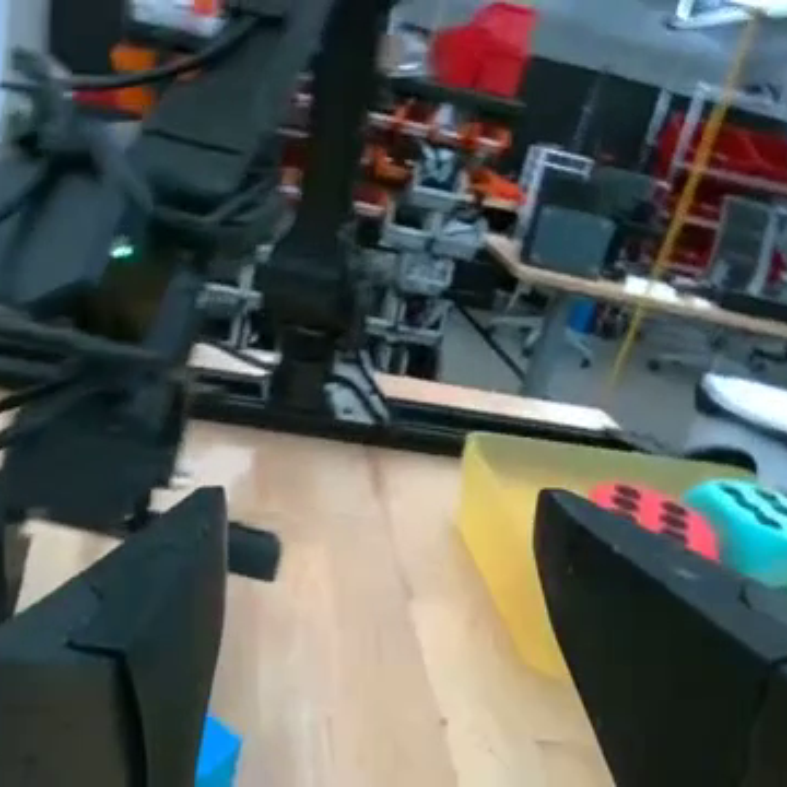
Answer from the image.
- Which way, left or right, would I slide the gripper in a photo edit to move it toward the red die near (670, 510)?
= right
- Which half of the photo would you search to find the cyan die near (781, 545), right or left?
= right
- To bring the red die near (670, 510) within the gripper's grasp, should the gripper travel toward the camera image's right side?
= yes
